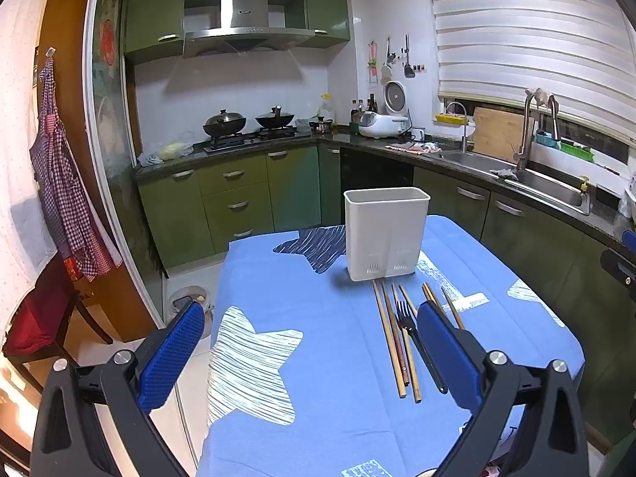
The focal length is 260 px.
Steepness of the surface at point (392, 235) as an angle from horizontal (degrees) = 88
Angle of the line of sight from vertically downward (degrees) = 60
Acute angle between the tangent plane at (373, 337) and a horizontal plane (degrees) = 0
